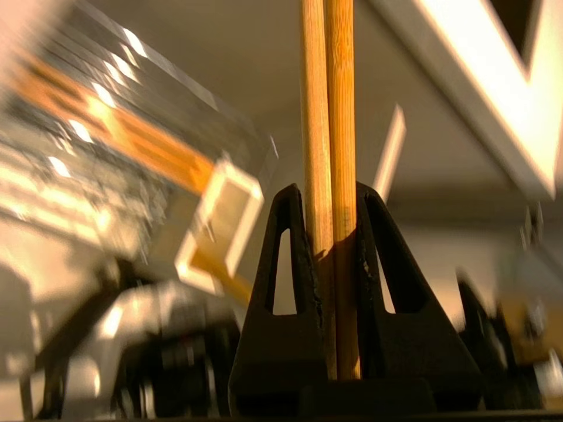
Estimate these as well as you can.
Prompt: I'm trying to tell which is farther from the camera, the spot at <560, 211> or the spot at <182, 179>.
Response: The spot at <560, 211>.

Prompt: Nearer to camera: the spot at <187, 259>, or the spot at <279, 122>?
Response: The spot at <187, 259>.

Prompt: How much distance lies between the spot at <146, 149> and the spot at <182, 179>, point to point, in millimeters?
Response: About 60 millimetres.

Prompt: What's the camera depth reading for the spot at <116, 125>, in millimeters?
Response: About 476 millimetres.

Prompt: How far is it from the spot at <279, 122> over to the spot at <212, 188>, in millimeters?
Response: About 207 millimetres.

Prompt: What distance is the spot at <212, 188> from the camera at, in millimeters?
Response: About 541 millimetres.

